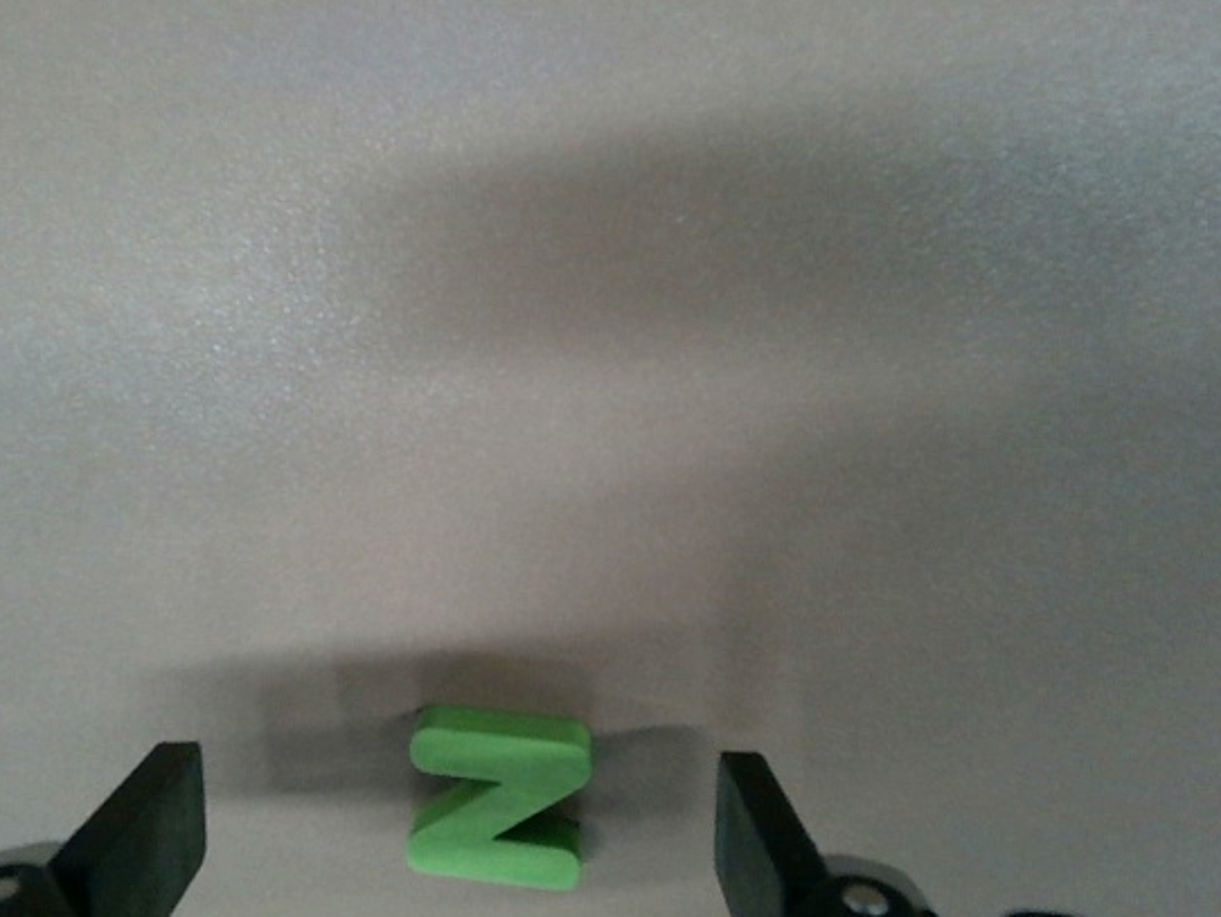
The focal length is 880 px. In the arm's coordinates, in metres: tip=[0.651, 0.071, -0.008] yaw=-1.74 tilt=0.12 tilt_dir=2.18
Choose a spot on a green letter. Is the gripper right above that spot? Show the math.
Green letter: at (503, 798)
Going straight down, the gripper lands at: (461, 792)
Gap right in the image ≈ 0.009 m
Gap up in the image ≈ 0.007 m
Image right, in the arm's axes = (cos(yaw), sin(yaw)) = (cos(-1.74), sin(-1.74)) = (-0.168, -0.986)
Image up, in the arm's axes = (-sin(yaw), cos(yaw)) = (0.986, -0.168)
Move = gap right * image right + gap up * image up = 0.009 * (-0.168, -0.986) + 0.007 * (0.986, -0.168) = (0.005, -0.010) m
Goal = tip + move = (0.651, 0.071) + (0.005, -0.010) = (0.656, 0.061) m
Distance to move = sqrt(0.005^2 + (-0.010)^2) = 0.011 m
Lined up (within 0.02 m)? 0.011 < 0.02, so yes
